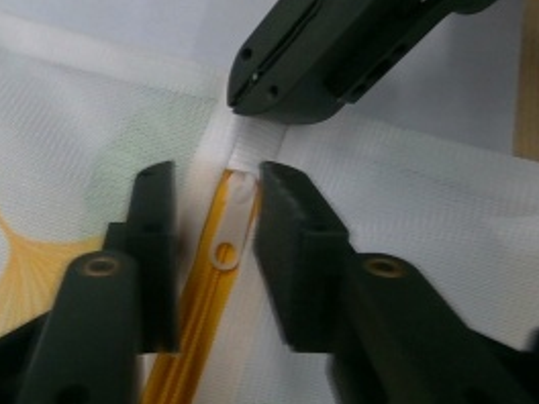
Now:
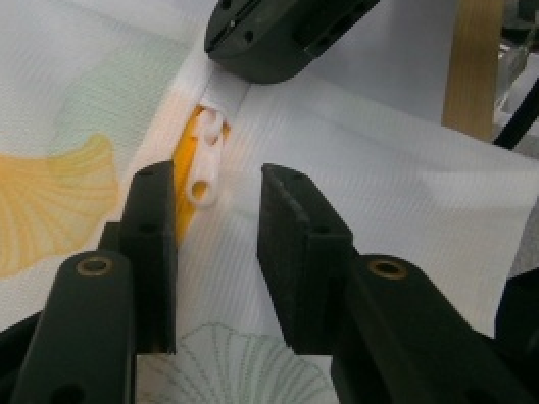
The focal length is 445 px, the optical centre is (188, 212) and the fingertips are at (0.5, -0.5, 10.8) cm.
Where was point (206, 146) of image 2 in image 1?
[235, 207]
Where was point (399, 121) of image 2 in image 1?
[459, 157]
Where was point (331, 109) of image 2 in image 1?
[378, 149]
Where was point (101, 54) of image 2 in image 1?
[125, 121]
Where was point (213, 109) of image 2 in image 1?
[243, 171]
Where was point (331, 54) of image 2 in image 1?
[377, 92]
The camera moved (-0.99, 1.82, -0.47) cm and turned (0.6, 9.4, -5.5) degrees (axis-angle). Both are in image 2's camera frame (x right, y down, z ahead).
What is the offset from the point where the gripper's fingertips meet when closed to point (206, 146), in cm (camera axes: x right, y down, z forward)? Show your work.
Match in image 1: (235, 207)
Lens distortion: small
Corrected for the turn = (235, 207) rotated by (-0.6, -9.4, 5.5) degrees = (162, 213)
Parallax in y = 213 - 146 = 67 px
Pixels from centre = 213 - 212 = 1 px
Depth = (focal length * move down - pixels from centre * move ahead) / parallax = (445 * 1.82 - 1 * (-0.47)) / 67 = (809.9 - (-0.47)) / 67 = 810.37 / 67 = 12.1 cm
Right of the camera = (x - centre x) * depth / focal length = (206 - 188) * 12.1 / 445 = 0.5 cm
Down from the camera = (y - centre y) * depth / focal length = (146 - 212) * 12.1 / 445 = -1.8 cm
Offset = (right, down, depth) - fingertips = (0.5, -1.8, 12.1) - (0.5, -0.5, 10.8) = (0.0, -1.3, 1.3) cm
Between the fingers? no
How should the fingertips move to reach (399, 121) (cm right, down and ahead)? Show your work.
Match in image 1: (459, 157)
Lens distortion: small
Corrected for the turn = (459, 157) rotated by (-0.6, -9.4, 5.5) degrees = (371, 187)
Parallax in y = 187 - 121 = 66 px
Pixels from centre = 187 - 212 = -25 px
Depth = (focal length * move down - pixels from centre * move ahead) / parallax = (445 * 1.82 - (-25) * (-0.47)) / 66 = (809.9 - 11.75) / 66 = 798.15 / 66 = 12.1 cm
Right of the camera = (x - centre x) * depth / focal length = (399 - 188) * 12.1 / 445 = 5.7 cm
Down from the camera = (y - centre y) * depth / focal length = (121 - 212) * 12.1 / 445 = -2.5 cm
Offset = (right, down, depth) - fingertips = (5.7, -2.5, 12.1) - (0.5, -0.5, 10.8) = (5.2, -2.0, 1.3) cm
Between the fingers? no
